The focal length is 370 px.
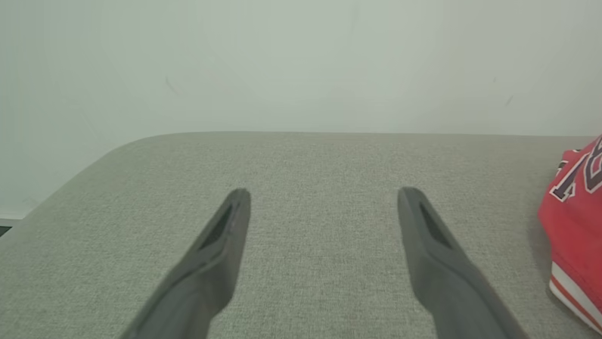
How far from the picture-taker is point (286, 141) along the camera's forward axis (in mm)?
471

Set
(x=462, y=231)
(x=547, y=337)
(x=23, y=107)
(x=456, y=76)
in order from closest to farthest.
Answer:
(x=547, y=337) < (x=462, y=231) < (x=456, y=76) < (x=23, y=107)

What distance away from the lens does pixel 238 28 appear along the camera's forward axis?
614mm

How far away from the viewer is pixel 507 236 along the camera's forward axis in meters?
0.277

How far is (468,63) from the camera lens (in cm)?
60.3

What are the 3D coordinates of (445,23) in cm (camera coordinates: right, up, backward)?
(22.9, 23.2, -58.1)

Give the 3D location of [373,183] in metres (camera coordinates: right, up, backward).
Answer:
(0.070, -0.014, -0.355)

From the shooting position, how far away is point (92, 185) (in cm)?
41.0

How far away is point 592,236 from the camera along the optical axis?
0.224m

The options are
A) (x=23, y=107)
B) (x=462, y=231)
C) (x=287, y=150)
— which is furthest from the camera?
(x=23, y=107)

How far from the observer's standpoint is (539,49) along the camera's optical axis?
58.2cm

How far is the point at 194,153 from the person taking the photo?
0.460 metres

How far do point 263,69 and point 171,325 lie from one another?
1.989 feet

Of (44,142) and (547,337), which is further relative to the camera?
(44,142)

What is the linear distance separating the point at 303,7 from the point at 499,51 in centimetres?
32.6

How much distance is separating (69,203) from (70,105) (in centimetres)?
39.8

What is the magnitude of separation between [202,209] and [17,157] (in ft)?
2.097

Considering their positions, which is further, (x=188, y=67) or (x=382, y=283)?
(x=188, y=67)

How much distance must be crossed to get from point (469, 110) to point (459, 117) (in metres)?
0.020

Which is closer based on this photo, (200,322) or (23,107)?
(200,322)

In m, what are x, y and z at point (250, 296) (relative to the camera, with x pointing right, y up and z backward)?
(-0.034, -0.086, -0.247)

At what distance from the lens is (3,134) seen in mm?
731

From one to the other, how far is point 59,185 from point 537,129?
3.083 ft
